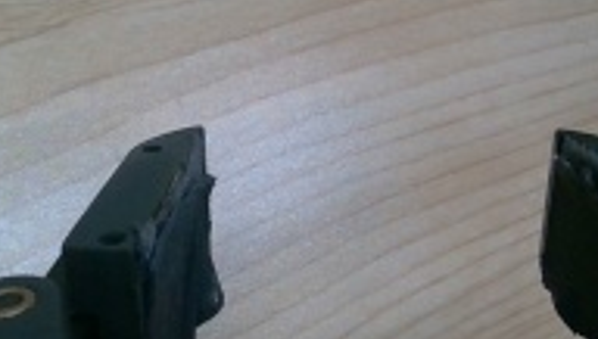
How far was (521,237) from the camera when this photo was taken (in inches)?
6.10

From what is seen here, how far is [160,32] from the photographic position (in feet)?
0.47

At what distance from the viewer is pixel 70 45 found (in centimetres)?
13.4

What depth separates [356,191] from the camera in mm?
144

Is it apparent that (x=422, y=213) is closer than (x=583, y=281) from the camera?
No

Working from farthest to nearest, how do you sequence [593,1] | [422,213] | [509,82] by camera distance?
[593,1]
[509,82]
[422,213]

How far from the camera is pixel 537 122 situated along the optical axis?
0.556 ft

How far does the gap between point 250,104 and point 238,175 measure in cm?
1.7

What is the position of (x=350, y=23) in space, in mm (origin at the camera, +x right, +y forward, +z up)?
(12, 160, 35)

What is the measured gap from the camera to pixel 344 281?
0.445 ft

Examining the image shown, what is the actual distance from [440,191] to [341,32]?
4.3cm

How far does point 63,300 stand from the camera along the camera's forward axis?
2.74 inches

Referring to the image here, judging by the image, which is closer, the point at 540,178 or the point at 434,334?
the point at 434,334

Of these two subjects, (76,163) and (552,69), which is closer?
(76,163)

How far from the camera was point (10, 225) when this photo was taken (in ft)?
0.39

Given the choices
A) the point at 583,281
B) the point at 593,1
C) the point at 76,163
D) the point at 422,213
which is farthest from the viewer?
the point at 593,1

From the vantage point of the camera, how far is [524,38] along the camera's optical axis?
0.18 m

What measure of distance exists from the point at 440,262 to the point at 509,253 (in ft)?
0.06

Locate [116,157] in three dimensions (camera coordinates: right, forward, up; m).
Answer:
(-0.034, 0.129, 0.002)

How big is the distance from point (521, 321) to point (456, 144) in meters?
0.04

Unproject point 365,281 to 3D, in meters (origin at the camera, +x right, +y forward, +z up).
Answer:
(0.014, 0.137, -0.023)

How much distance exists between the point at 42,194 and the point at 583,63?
143 mm
